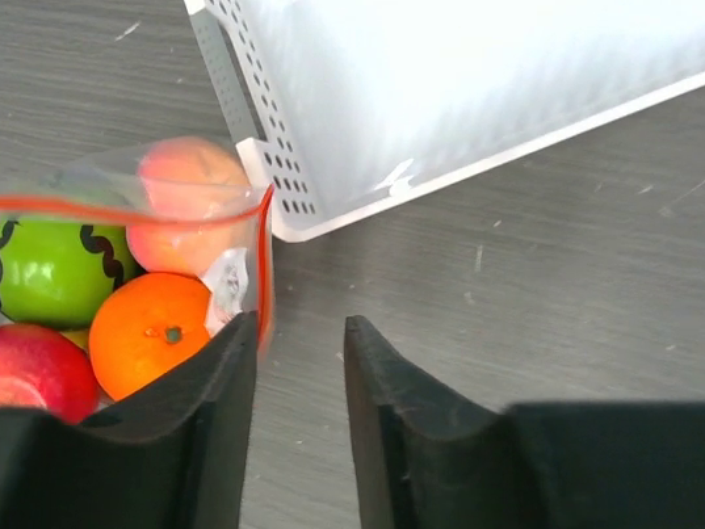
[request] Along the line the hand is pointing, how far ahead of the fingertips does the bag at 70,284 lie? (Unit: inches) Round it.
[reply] roughly 3 inches
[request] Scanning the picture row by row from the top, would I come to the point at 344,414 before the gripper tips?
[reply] no
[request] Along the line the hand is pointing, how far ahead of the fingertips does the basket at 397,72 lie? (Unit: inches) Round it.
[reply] roughly 9 inches
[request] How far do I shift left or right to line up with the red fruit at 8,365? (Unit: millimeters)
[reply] 138 millimeters left
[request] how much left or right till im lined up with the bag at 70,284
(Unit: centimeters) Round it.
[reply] 12 centimeters left
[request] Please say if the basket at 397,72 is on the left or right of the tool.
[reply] right
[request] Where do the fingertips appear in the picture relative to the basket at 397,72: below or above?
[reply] below
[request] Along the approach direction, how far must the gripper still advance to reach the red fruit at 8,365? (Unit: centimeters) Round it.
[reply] roughly 4 centimeters
